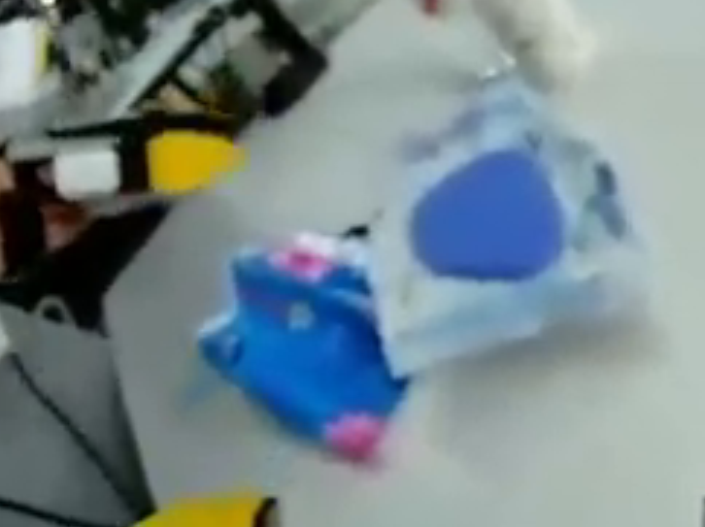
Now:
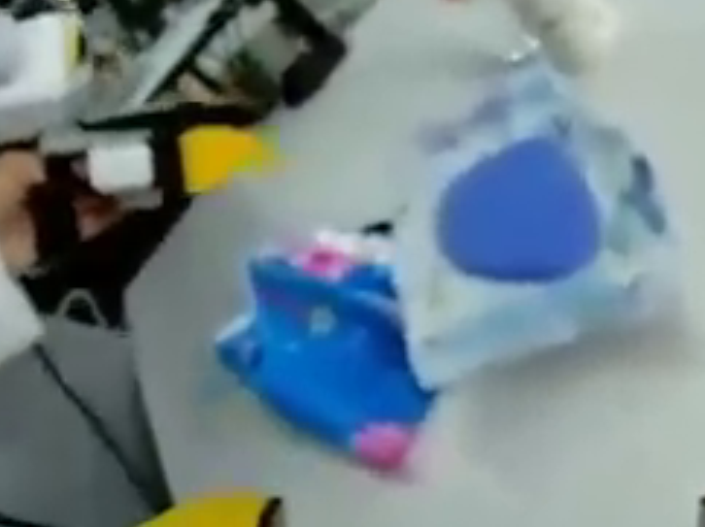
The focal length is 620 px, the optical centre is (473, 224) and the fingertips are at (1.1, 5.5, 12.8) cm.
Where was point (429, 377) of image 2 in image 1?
[401, 367]
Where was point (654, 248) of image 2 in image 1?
[613, 249]
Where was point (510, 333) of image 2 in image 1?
[479, 327]
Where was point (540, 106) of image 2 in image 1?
[512, 120]
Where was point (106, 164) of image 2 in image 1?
[71, 170]
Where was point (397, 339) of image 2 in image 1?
[373, 334]
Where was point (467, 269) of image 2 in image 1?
[439, 269]
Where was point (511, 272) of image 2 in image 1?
[481, 272]
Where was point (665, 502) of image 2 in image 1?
[631, 496]
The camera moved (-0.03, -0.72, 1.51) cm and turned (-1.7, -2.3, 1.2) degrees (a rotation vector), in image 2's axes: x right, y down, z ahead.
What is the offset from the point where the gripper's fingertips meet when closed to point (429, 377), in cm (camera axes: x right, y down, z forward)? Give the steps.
In image 1: (401, 367)
Lens distortion: small
With the camera's turn undone = (401, 367) rotated by (1.7, 2.3, -1.2) degrees = (429, 348)
Disparity in y = 348 - 377 = -29 px
Pixels from centre = 348 - 224 = 124 px
Depth = (focal length * move down - pixels from centre * move ahead) / disparity = (620 * (-0.72) - 124 * 1.51) / (-29) = (-446.4 - 187.24) / (-29) = -633.64 / (-29) = 21.8 cm
Right of the camera = (x - centre x) * depth / focal length = (429 - 473) * 21.8 / 620 = -1.5 cm
Down from the camera = (y - centre y) * depth / focal length = (377 - 224) * 21.8 / 620 = 5.4 cm
From the fingertips = (right, down, depth) - fingertips = (-1.5, 5.4, 21.8) - (1.1, 5.5, 12.8) = (-2.6, -0.1, 9.0) cm
Would the fingertips close on that exact spot? no
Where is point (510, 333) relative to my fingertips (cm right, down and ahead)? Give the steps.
In image 1: (479, 327)
Lens distortion: small
With the camera's turn undone = (479, 327) rotated by (1.7, 2.3, -1.2) degrees = (506, 308)
Disparity in y = 308 - 333 = -25 px
Pixels from centre = 308 - 224 = 84 px
Depth = (focal length * move down - pixels from centre * move ahead) / disparity = (620 * (-0.72) - 84 * 1.51) / (-25) = (-446.4 - 126.84) / (-25) = -573.24 / (-25) = 22.9 cm
Right of the camera = (x - centre x) * depth / focal length = (510 - 473) * 22.9 / 620 = 1.4 cm
Down from the camera = (y - centre y) * depth / focal length = (333 - 224) * 22.9 / 620 = 4.0 cm
From the fingertips = (right, down, depth) - fingertips = (1.4, 4.0, 22.9) - (1.1, 5.5, 12.8) = (0.3, -1.5, 10.1) cm
Would the fingertips close on that exact spot? no
